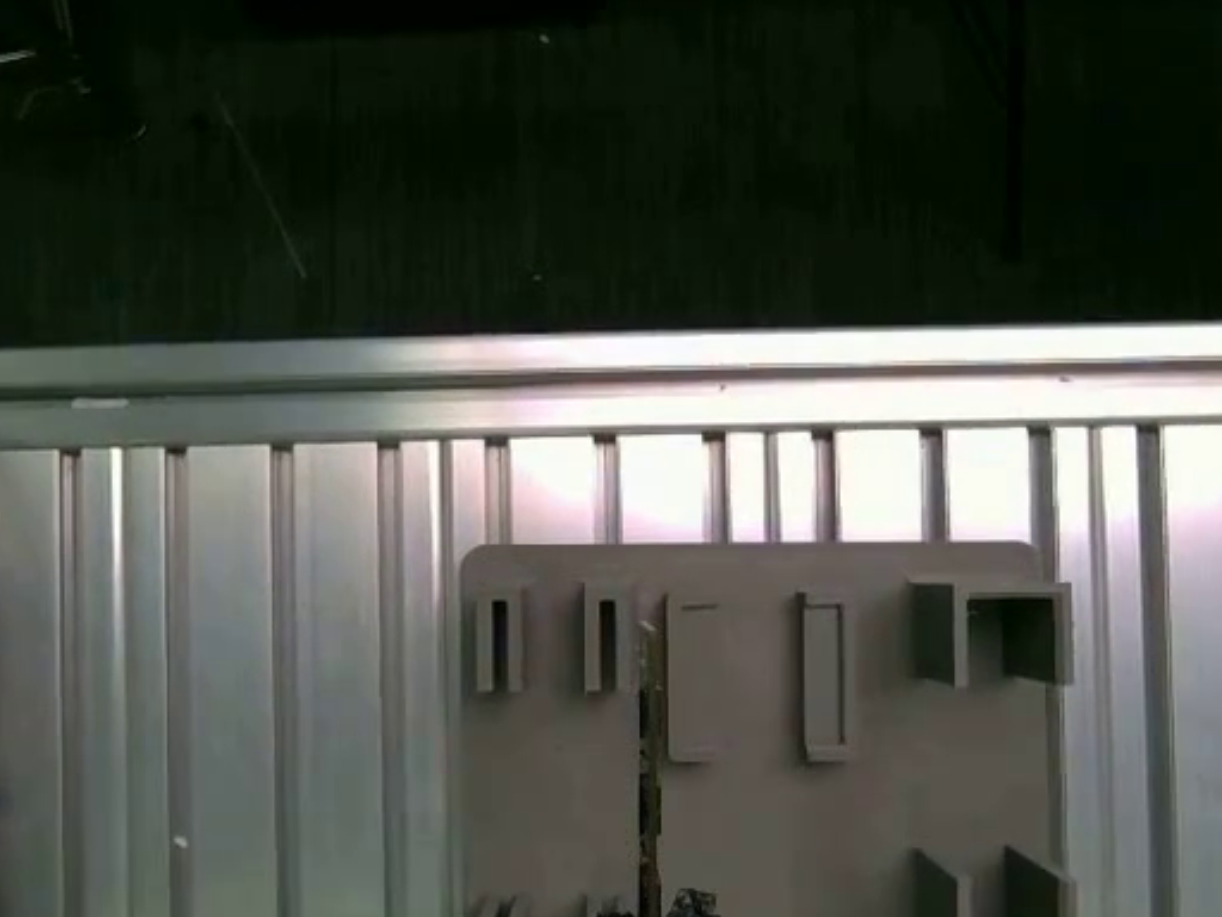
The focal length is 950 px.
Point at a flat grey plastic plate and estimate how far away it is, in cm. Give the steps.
Pixel: (872, 808)
Edges: (464, 807), (1053, 807)
Size in pixels = 1053 − 464 = 589 px
True size ≈ 20.9 cm
Distance from the camera = focal length × true size ÷ size in pixels = 950 × 20.9 ÷ 589 = 33.7 cm
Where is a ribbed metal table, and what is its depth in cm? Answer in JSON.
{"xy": [204, 688], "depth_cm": 34.3}
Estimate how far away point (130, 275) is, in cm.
113.3
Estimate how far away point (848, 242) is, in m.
1.124
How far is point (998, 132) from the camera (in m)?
1.129
